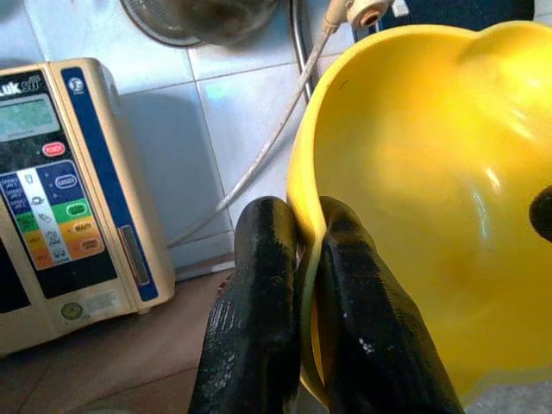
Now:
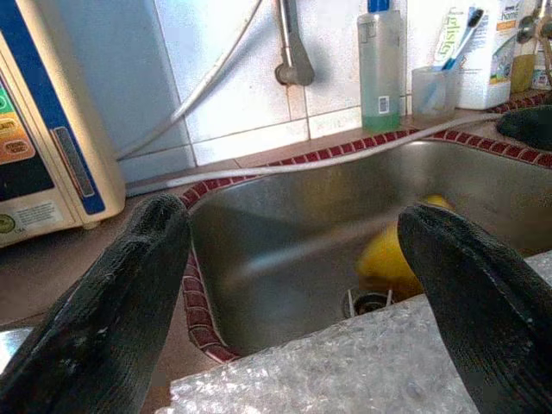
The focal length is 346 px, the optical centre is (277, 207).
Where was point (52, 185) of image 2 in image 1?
[115, 276]
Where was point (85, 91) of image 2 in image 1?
[147, 193]
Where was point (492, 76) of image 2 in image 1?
hidden
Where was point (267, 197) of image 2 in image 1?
hidden
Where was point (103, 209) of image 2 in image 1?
[156, 295]
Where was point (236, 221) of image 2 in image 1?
hidden
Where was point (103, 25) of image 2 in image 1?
[162, 136]
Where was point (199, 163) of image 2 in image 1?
hidden
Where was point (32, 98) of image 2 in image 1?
[106, 203]
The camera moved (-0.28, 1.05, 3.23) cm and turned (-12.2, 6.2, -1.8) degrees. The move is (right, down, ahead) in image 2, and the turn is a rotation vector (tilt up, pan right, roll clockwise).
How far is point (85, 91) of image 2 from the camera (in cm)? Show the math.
Match in image 1: (147, 193)
Lens distortion: small
Corrected for the turn = (147, 193) rotated by (12.2, -6.2, 1.8) degrees = (99, 110)
Disparity in y = 110 − 91 = 19 px
Pixels from centre = 110 − 207 = -97 px
Depth = (focal length × move down − pixels from centre × move ahead) / disparity = (346 × 1.05 − (-97) × 3.23) / 19 = (363.3 − (-313.31)) / 19 = 676.61 / 19 = 35.6 cm
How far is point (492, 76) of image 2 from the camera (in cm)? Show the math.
Match in image 1: hidden, so can't triangulate
Estimated depth ≈ 55.8 cm
